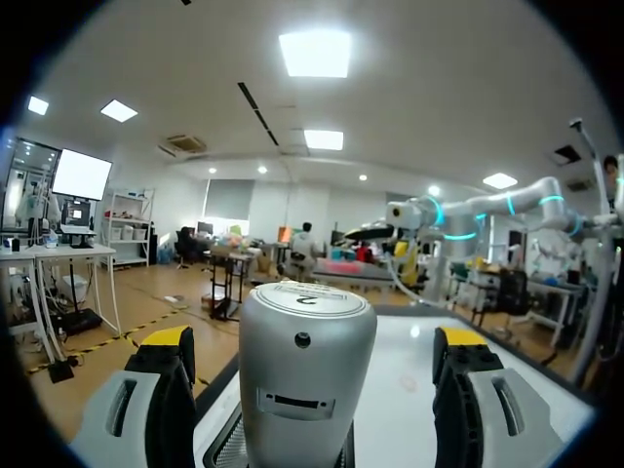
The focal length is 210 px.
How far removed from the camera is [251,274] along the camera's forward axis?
3.492 m

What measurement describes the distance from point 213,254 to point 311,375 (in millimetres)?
2151

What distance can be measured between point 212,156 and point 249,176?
1.157m

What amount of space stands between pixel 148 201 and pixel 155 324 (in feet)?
11.210

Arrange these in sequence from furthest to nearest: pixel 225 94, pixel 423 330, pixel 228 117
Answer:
pixel 228 117 > pixel 225 94 > pixel 423 330

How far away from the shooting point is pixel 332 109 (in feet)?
7.419

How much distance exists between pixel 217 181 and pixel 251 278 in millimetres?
3170

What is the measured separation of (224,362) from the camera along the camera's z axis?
1286mm

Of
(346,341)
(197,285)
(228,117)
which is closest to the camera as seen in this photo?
(346,341)

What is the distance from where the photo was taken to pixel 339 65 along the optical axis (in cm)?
138.9

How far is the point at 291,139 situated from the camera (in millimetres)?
3248

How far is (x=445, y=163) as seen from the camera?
122.27 inches

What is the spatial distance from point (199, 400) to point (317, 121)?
120.82 inches

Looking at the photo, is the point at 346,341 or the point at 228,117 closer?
the point at 346,341

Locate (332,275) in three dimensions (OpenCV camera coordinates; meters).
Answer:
(0.125, 0.266, 1.576)

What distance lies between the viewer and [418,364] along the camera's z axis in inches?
12.65

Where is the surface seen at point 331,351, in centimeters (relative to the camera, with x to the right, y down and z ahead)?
(0.5, 3.6, 6.0)

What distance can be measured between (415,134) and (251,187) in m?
3.930

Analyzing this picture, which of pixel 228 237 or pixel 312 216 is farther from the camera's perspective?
pixel 312 216

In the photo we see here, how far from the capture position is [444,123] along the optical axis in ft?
6.541

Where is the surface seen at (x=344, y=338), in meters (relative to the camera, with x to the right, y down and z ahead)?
(0.009, 0.032, 0.062)

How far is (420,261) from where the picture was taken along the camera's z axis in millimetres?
3877

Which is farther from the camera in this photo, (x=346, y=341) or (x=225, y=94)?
(x=225, y=94)
